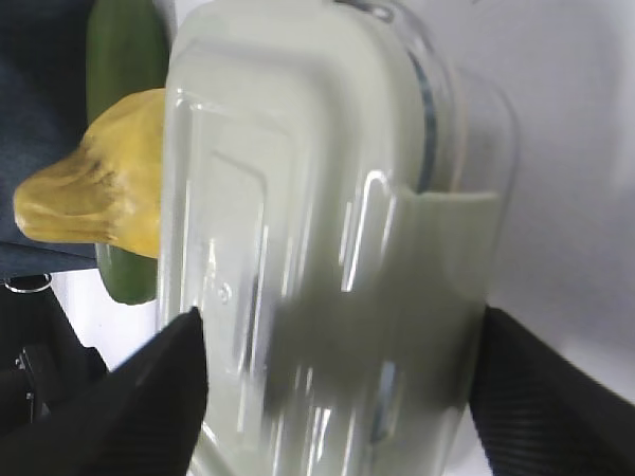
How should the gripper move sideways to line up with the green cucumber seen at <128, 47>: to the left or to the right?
Left
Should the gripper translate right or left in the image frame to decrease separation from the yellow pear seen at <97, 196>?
Left
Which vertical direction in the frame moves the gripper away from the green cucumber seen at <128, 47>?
Down
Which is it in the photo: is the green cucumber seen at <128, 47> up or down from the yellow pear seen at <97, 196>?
Up
